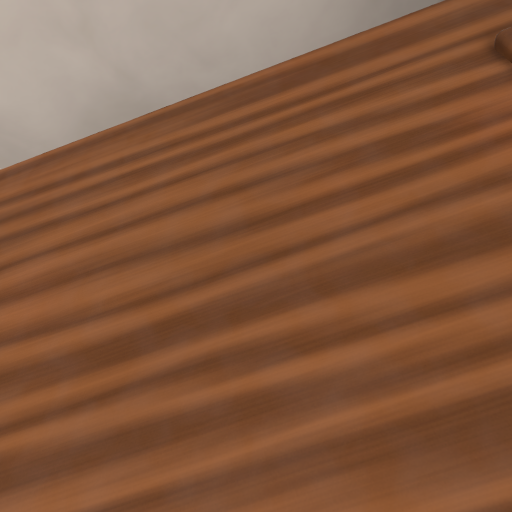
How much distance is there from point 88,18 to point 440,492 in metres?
1.86

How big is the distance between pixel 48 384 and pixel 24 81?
171.3 cm

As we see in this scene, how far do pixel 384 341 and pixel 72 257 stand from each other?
14.27 inches

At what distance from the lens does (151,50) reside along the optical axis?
72.45 inches

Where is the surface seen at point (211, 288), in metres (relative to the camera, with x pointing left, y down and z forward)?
(0.043, 0.032, 0.473)

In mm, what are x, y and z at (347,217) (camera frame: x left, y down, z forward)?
(-91, -38, 482)

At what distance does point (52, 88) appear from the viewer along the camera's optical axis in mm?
1865

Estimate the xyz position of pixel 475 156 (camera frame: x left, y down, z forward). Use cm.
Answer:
(-22.0, -10.0, 48.6)

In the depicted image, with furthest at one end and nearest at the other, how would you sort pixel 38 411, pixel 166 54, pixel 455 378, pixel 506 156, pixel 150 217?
pixel 166 54
pixel 150 217
pixel 506 156
pixel 38 411
pixel 455 378

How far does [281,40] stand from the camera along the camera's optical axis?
1.92 metres

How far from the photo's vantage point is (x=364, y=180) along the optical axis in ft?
1.66

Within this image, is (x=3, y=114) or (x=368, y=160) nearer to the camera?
(x=368, y=160)

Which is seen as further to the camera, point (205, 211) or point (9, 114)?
point (9, 114)

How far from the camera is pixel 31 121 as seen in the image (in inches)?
76.45

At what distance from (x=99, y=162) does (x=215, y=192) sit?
0.674 feet

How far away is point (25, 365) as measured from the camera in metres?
0.48

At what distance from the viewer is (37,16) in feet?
5.50

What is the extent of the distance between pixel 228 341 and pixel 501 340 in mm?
219

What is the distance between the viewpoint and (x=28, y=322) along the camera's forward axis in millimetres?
512

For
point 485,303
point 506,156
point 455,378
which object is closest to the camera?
point 455,378

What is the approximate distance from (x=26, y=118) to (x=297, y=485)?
6.488ft

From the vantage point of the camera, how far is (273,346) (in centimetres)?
41.4

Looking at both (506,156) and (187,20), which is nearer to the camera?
(506,156)
